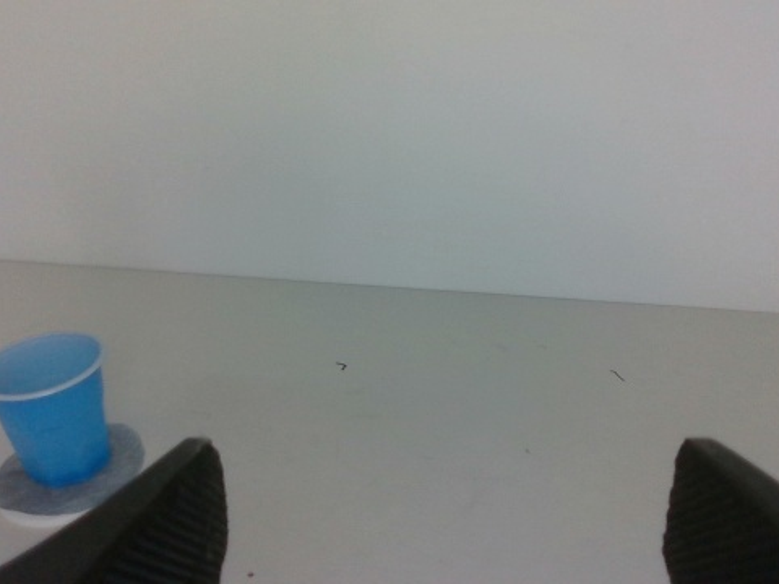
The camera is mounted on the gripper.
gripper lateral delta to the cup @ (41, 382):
left by 219mm
